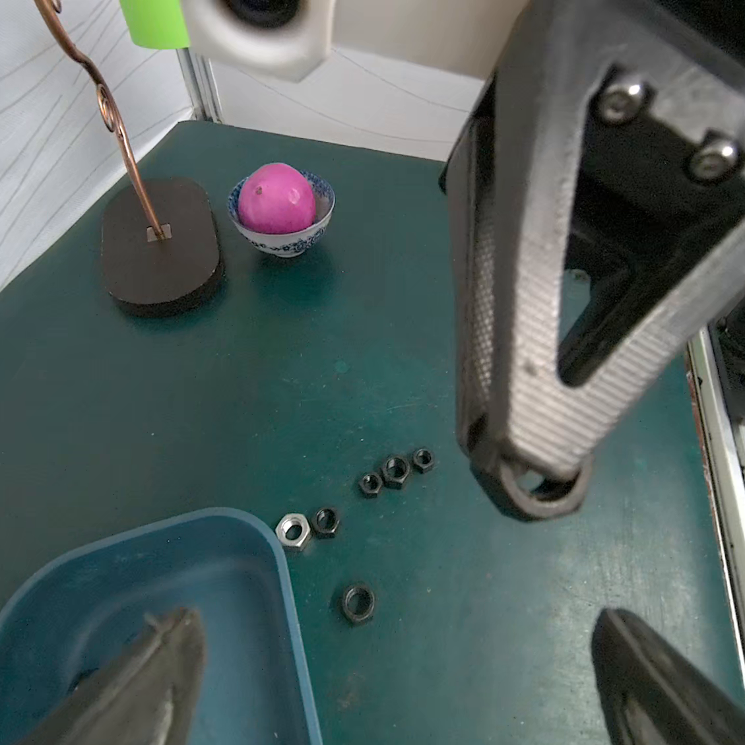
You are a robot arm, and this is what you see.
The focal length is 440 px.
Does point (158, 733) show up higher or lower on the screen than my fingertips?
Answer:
In the photo, point (158, 733) appears lower than the fingertips.
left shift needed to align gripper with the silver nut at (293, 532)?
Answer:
Yes
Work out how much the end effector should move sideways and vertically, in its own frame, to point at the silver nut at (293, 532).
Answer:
It's 80 mm left and 161 mm down in the gripper's frame.
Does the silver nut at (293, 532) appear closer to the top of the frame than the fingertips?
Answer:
Yes.
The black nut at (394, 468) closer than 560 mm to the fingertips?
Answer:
Yes
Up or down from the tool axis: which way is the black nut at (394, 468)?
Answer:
For pointing at the black nut at (394, 468), the required vertical shift in gripper coordinates is down.
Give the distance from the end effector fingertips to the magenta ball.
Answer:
The magenta ball is 437 mm away.
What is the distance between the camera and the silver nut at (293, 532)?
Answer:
Around 340 mm.
